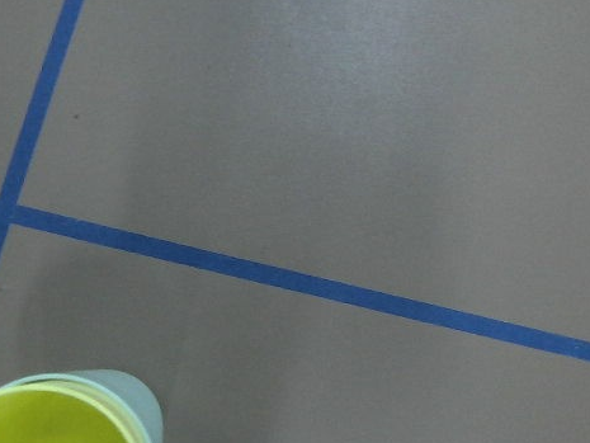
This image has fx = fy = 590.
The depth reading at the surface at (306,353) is 30.7 centimetres.
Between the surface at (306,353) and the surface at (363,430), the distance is 5.0 centimetres.
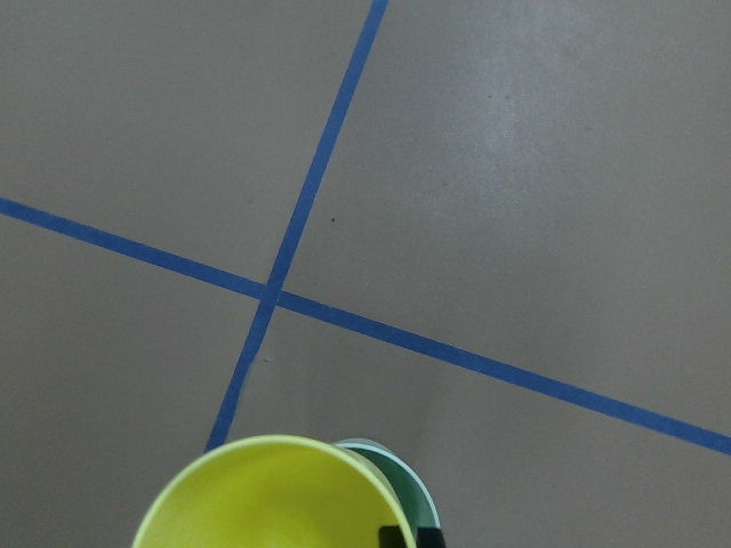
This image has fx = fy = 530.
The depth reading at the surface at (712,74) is 34.5 centimetres.
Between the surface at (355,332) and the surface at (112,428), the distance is 15.6 centimetres.
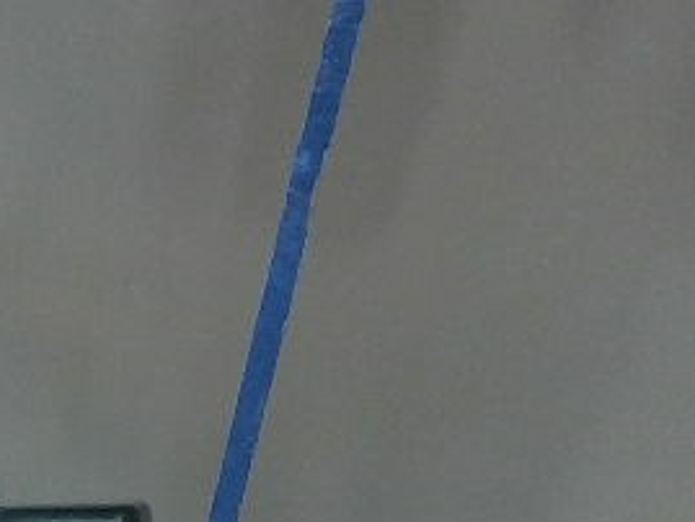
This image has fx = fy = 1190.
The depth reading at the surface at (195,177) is 36.2 centimetres.
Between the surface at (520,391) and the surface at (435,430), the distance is 3.0 centimetres.
